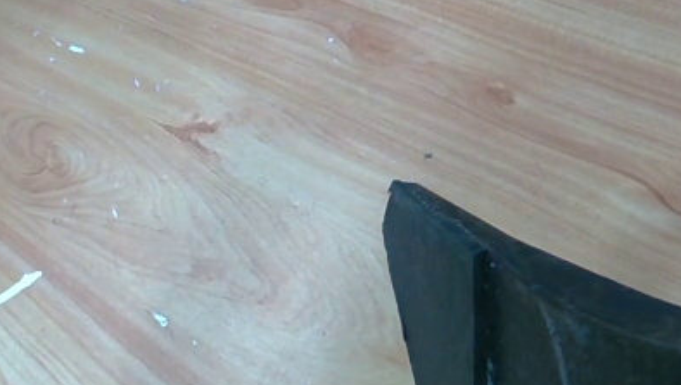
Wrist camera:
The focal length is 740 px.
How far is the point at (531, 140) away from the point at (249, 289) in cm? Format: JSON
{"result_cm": 10.5}
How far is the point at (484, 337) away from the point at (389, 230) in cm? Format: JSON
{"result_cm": 4.9}
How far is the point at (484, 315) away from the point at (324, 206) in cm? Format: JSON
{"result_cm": 16.1}
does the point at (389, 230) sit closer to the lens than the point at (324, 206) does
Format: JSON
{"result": true}
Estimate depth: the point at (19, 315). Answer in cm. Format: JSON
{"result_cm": 28.4}
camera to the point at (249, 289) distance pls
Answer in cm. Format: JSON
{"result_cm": 26.2}
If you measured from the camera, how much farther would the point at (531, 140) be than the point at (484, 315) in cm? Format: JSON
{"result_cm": 14.7}
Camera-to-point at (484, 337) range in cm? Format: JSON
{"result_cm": 10.4}
